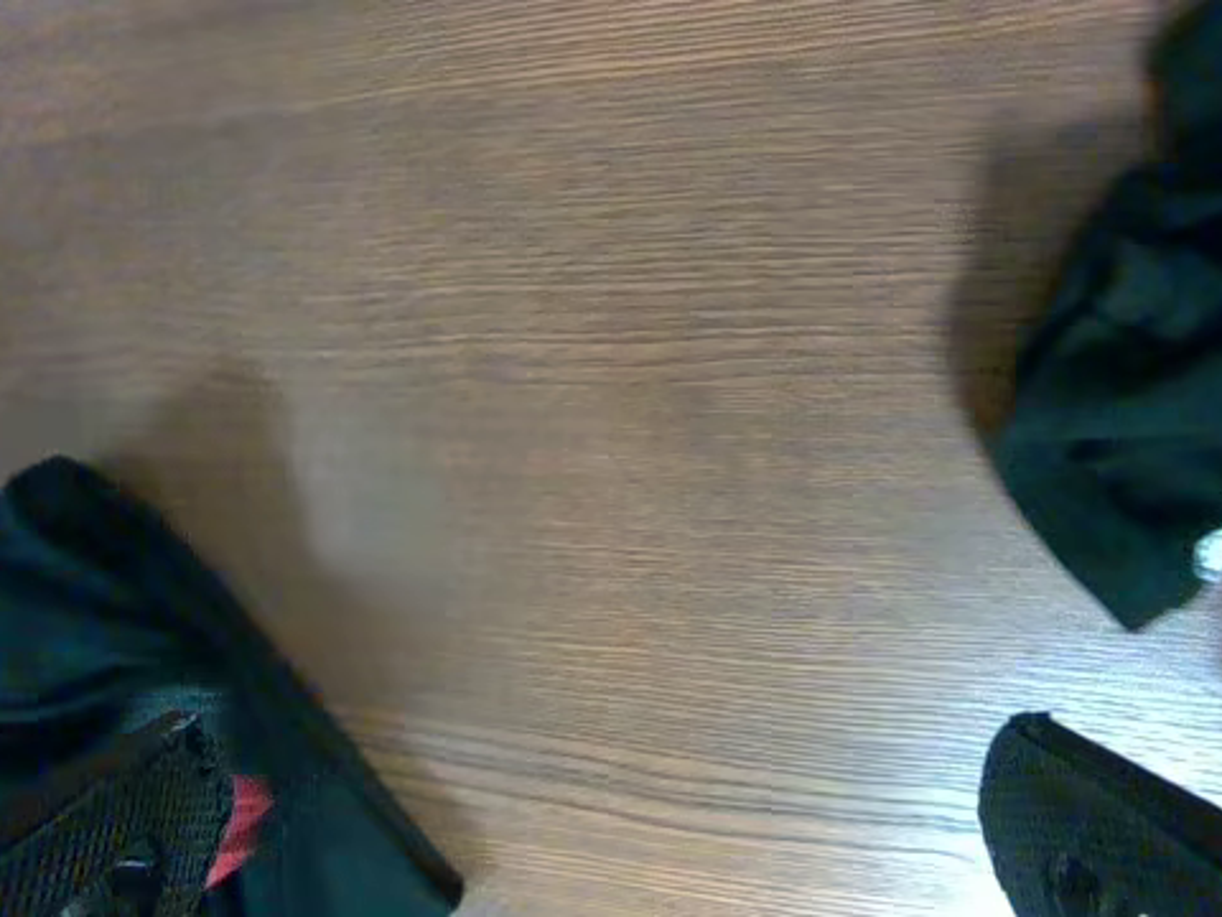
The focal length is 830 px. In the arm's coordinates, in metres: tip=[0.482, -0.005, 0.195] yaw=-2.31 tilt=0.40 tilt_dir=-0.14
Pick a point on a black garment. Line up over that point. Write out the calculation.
Black garment: pixel (67, 627)
Spot straight below the gripper: (738, 502)
Error right in the picture ~ -0.246 m
Error up in the picture ~ -0.051 m
Picture right, in the arm's axes = (cos(yaw), sin(yaw)) = (cos(-2.31), sin(-2.31)) = (-0.674, -0.739)
Picture up, in the arm's axes = (-sin(yaw), cos(yaw)) = (0.739, -0.674)
Move = error right * picture right + error up * picture up = -0.246 * (-0.674, -0.739) + (-0.051) * (0.739, -0.674) = (0.128, 0.216) m
New position = tip + move = (0.482, -0.005) + (0.128, 0.216) = (0.610, 0.211) m
Distance to move = sqrt(0.128**2 + 0.216**2) = 0.251 m
Lined up to begin with (within 0.02 m)? 0.251 >= 0.02, so no
